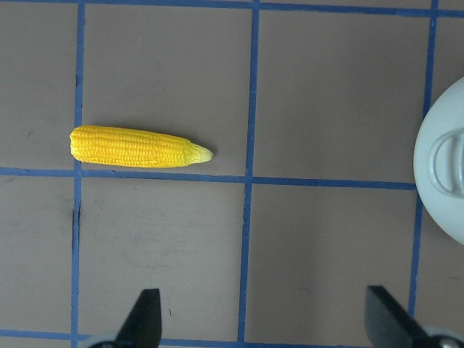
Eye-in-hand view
- By how much should the gripper move forward to bring its tips level with the corn @ 96,144?
- ~27.0 cm
- How far to the side of the end effector does the corn @ 96,144 lie?
- left 18.6 cm
